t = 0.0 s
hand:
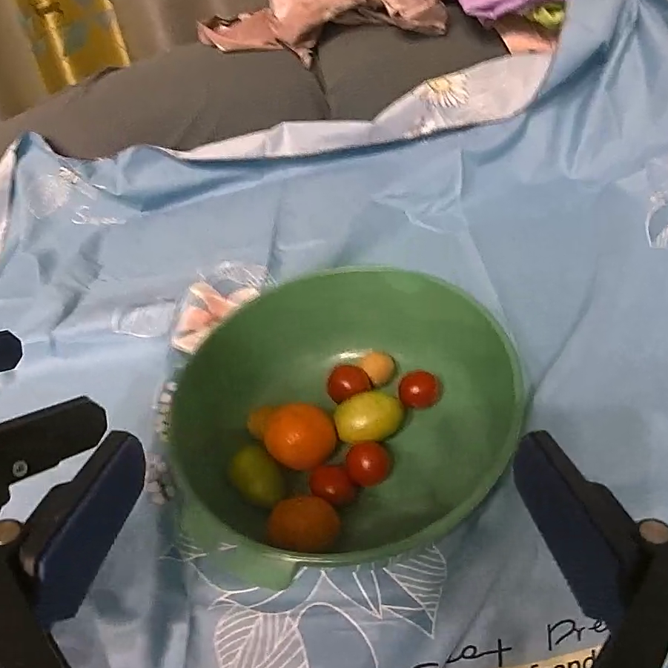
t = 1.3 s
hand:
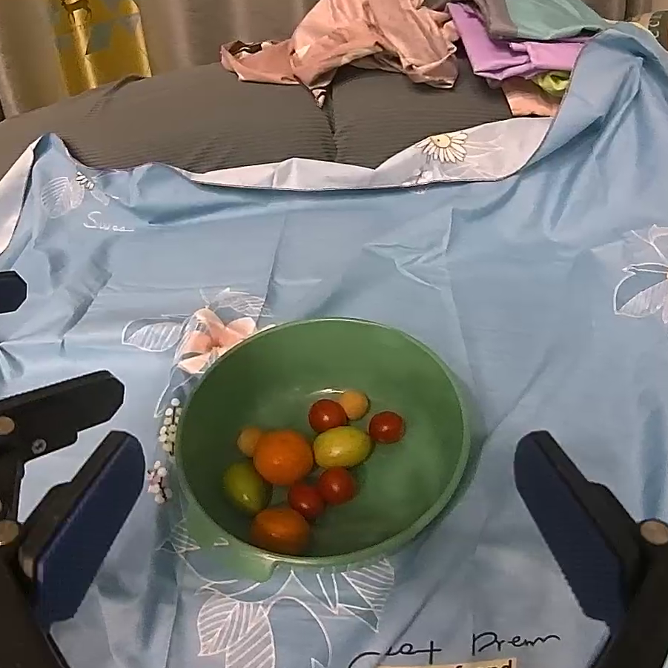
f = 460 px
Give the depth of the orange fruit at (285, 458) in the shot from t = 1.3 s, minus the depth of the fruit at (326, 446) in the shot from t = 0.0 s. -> 49 millimeters
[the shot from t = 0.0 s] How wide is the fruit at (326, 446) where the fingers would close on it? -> approximately 47 millimeters
